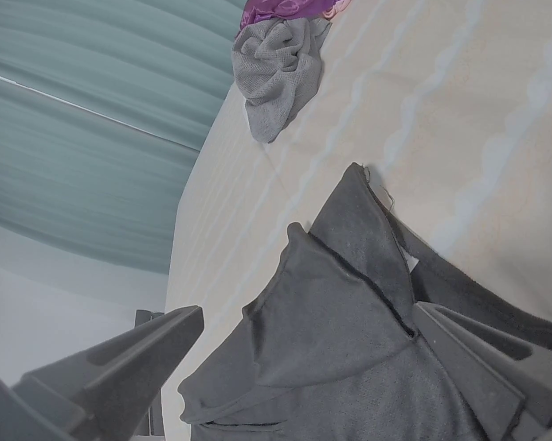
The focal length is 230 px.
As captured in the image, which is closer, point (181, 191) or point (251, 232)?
point (251, 232)

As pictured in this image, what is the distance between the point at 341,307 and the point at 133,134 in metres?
1.791

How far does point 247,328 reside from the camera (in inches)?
9.31

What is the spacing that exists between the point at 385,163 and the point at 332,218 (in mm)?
60

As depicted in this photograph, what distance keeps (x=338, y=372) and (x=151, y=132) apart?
5.772 feet

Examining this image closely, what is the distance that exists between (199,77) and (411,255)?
159.7 cm

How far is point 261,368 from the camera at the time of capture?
218 mm

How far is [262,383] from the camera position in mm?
207

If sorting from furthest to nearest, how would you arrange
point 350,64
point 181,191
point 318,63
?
1. point 181,191
2. point 318,63
3. point 350,64

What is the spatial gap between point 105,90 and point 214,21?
83.8 centimetres

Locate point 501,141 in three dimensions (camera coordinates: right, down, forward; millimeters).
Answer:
(122, -41, 85)

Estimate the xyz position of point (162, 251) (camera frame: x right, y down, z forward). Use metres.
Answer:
(-1.143, 0.321, 2.227)

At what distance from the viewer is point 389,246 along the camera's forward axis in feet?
0.434

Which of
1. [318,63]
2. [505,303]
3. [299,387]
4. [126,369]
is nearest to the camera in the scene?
[126,369]

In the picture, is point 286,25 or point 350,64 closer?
point 350,64

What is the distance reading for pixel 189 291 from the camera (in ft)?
2.075

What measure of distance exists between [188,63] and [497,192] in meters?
1.625

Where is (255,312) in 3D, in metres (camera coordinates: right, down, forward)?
(-0.022, 0.097, 0.237)

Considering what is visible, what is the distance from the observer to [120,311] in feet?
6.756

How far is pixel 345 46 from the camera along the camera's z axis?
0.242 meters

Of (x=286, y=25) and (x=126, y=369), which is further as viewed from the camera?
(x=286, y=25)

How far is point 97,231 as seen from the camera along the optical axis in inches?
73.27

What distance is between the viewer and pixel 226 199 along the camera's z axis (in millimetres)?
509
